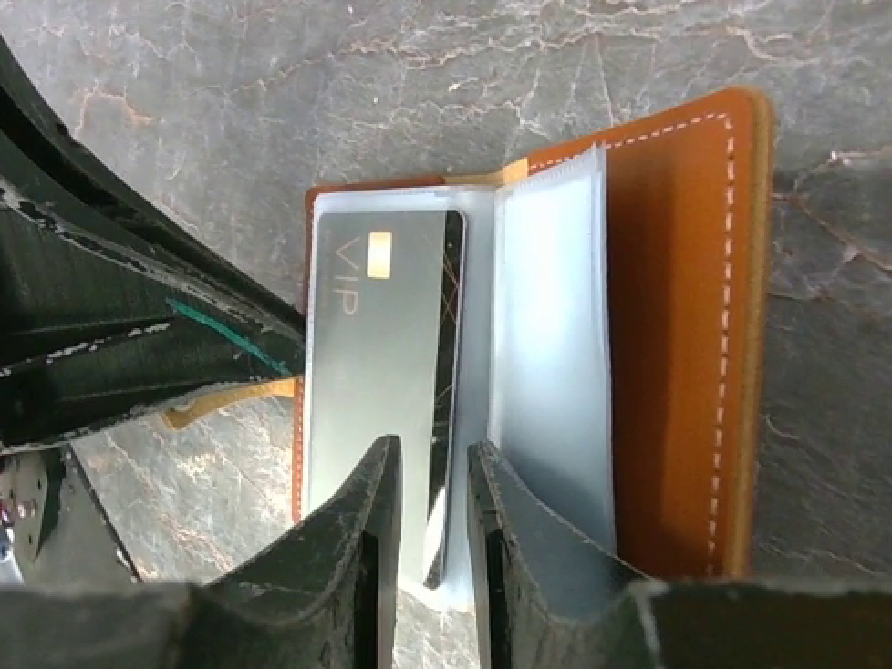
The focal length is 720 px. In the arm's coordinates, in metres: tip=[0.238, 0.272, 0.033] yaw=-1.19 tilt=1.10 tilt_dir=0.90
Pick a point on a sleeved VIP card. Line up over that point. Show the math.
Sleeved VIP card: pixel (393, 370)
Spot straight below the gripper: (446, 453)
Gap right in the picture ≈ -0.016 m
Gap up in the picture ≈ 0.017 m
Picture right, in the arm's axes = (cos(yaw), sin(yaw)) = (cos(-1.19), sin(-1.19)) = (0.372, -0.928)
Picture up, in the arm's axes = (-sin(yaw), cos(yaw)) = (0.928, 0.372)
Move = gap right * picture right + gap up * picture up = -0.016 * (0.372, -0.928) + 0.017 * (0.928, 0.372) = (0.010, 0.021) m
Goal = tip + move = (0.238, 0.272) + (0.010, 0.021) = (0.248, 0.293) m
Length of the move = sqrt(0.010^2 + 0.021^2) = 0.023 m
Lined up before the move (within 0.02 m)? 0.023 >= 0.02, so no
